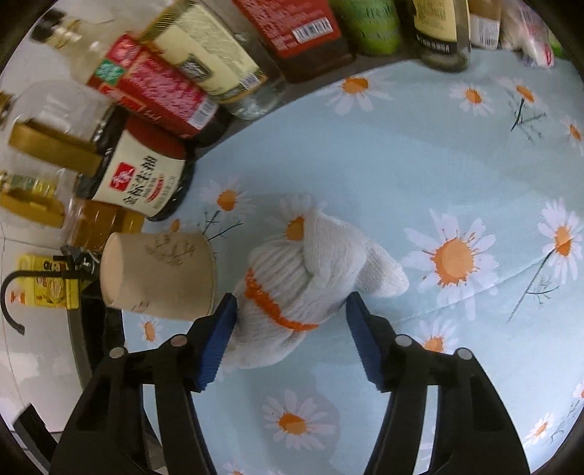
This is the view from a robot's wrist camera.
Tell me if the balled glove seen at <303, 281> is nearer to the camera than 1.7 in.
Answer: No.
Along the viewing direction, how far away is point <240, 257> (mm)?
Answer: I'd say 170 mm.
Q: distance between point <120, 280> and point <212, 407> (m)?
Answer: It's about 0.15 m.
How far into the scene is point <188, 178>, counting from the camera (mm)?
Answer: That's 207 mm.
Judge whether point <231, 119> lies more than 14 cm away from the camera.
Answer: Yes.
